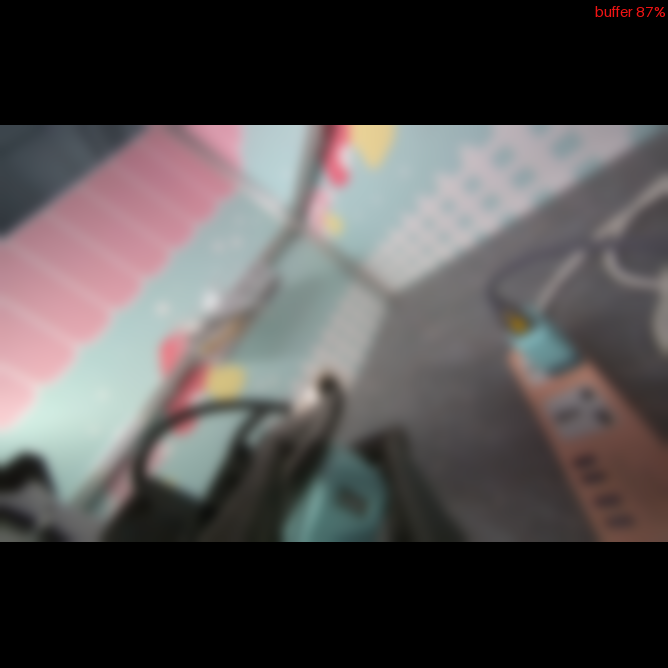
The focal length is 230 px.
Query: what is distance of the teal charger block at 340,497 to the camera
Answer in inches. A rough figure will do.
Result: 3 inches
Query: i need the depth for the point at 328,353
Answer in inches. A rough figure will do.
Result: 30 inches
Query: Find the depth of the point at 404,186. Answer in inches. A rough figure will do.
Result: 21 inches
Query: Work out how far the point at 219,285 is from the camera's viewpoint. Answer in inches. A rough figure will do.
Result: 25 inches
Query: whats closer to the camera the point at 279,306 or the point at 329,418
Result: the point at 329,418
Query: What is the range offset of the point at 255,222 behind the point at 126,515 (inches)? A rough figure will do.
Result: 24 inches
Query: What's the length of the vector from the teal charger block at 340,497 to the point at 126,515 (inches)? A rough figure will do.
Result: 6 inches
